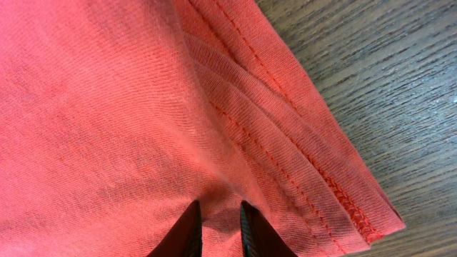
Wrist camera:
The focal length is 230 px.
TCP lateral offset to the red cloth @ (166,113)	Left: 2.1 centimetres
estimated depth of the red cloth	8.0 centimetres
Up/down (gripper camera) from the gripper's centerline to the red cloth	Up
